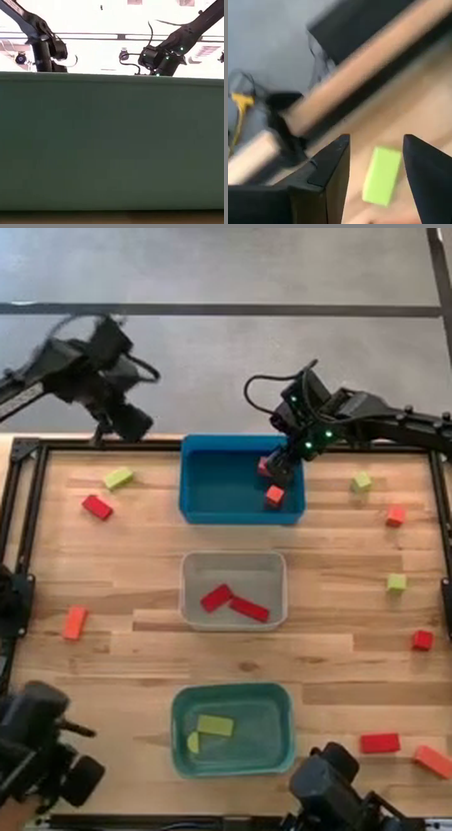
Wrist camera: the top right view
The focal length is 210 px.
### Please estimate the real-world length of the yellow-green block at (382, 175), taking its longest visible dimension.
about 6 centimetres

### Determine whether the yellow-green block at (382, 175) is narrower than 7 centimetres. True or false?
true

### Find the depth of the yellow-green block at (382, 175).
about 22 centimetres

